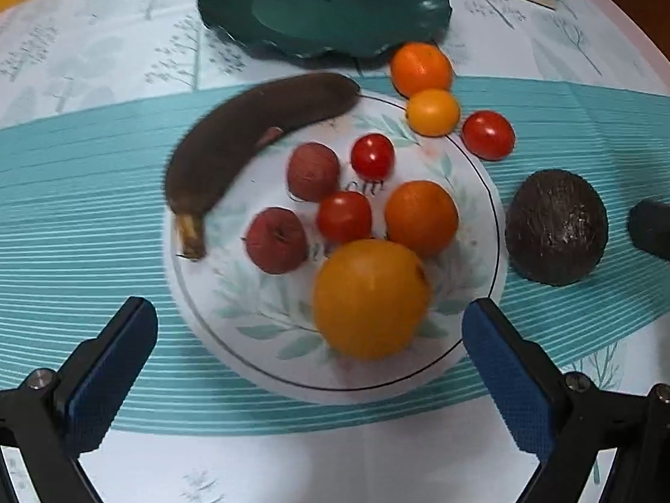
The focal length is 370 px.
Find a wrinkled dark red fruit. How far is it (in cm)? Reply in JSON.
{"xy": [276, 241], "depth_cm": 17.2}
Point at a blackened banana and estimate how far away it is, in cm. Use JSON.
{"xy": [206, 162], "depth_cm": 19.6}
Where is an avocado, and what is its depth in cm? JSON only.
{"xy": [555, 236], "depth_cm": 14.7}
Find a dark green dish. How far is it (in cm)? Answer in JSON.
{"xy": [302, 3], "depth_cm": 32.1}
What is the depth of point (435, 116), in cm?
22.0
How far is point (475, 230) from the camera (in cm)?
20.1
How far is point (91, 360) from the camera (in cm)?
7.2
